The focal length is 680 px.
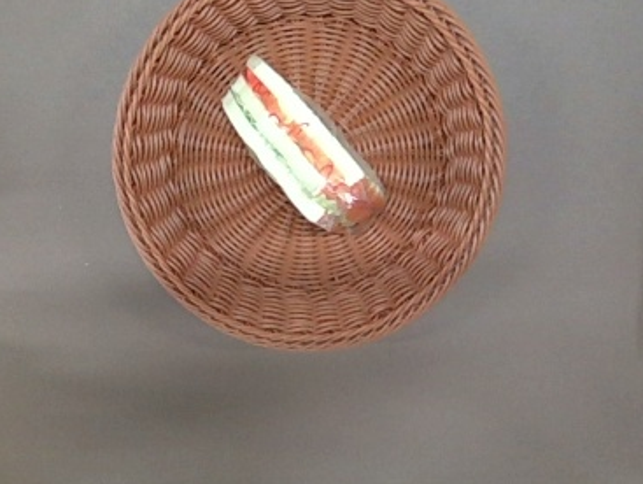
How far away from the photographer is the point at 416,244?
0.57m

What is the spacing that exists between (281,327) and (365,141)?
162 millimetres

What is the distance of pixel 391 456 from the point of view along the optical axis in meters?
0.62

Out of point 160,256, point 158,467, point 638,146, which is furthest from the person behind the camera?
point 158,467

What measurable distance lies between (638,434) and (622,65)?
0.32 m

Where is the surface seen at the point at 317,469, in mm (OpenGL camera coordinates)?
(-4, -213, -622)

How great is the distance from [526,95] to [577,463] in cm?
33.6

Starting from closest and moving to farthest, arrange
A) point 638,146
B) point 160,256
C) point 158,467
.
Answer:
1. point 160,256
2. point 638,146
3. point 158,467

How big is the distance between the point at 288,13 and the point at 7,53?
22.9 cm

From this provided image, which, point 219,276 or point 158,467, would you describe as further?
point 158,467

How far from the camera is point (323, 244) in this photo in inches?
22.51

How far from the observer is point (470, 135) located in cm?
52.8

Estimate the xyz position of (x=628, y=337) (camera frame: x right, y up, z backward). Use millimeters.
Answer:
(268, -85, -605)

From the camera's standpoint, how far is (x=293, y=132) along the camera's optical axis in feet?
1.57

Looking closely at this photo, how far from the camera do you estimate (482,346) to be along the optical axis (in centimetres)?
60.4

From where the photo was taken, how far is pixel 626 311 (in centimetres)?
60.1

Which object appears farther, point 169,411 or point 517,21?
point 169,411

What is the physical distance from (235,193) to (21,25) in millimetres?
216

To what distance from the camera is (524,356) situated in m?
0.61

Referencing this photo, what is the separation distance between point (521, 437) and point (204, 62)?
0.43 metres

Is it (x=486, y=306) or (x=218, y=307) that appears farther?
(x=486, y=306)

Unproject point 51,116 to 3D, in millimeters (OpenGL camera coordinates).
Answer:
(-223, 103, -559)

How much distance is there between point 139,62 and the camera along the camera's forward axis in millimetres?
500
